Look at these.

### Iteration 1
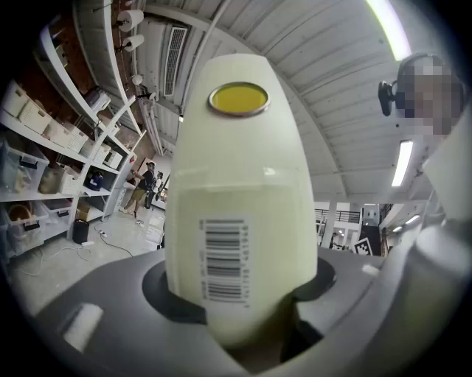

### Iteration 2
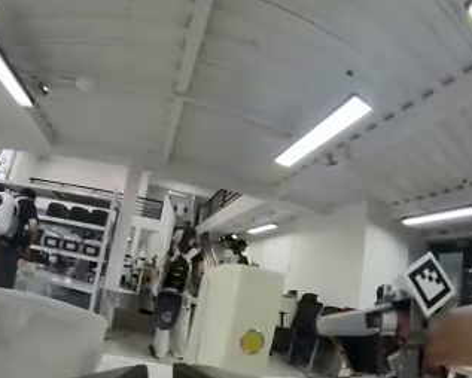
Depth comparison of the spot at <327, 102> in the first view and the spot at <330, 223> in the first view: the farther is the spot at <330, 223> in the first view.
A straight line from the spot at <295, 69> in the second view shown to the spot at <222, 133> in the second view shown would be 1.29 m long.
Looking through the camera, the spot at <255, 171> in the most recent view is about 4.01 m away.
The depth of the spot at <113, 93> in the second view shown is 2.37 m.
